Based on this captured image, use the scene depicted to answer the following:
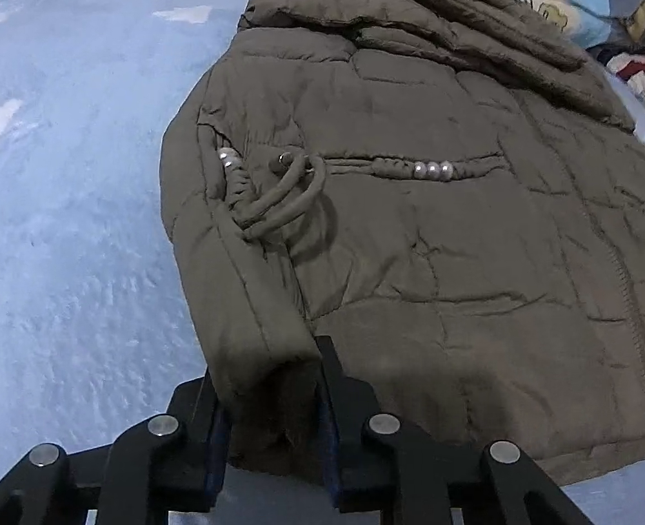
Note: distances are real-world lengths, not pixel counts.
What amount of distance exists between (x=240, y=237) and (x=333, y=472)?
79 mm

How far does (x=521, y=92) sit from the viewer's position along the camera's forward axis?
0.325 metres

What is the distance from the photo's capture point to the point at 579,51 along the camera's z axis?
0.346 metres

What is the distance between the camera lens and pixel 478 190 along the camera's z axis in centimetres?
21.2

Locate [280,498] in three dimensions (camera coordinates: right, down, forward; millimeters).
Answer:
(-13, 90, 132)

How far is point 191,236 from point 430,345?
0.308 ft

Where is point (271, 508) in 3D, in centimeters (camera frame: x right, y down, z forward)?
(-1.7, 9.3, 12.8)

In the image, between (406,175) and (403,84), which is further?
(403,84)

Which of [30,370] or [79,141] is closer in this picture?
[30,370]

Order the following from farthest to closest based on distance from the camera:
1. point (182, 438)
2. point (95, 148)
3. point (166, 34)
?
point (166, 34)
point (95, 148)
point (182, 438)

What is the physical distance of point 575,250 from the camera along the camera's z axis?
19.8 centimetres

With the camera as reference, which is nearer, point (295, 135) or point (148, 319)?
point (148, 319)

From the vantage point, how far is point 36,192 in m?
0.195

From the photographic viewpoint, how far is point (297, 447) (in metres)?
0.108

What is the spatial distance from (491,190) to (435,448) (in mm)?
178

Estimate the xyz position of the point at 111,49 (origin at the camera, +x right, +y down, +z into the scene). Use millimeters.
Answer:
(-210, -218, 321)

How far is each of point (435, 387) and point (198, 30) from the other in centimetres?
41.2

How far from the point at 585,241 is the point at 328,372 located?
0.651 ft

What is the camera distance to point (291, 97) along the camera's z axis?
0.241 metres

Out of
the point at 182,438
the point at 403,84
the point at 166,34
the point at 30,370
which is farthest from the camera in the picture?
the point at 166,34

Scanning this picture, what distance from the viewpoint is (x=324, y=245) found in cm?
16.4

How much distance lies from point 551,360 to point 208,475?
145mm

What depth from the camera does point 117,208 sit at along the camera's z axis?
0.199m
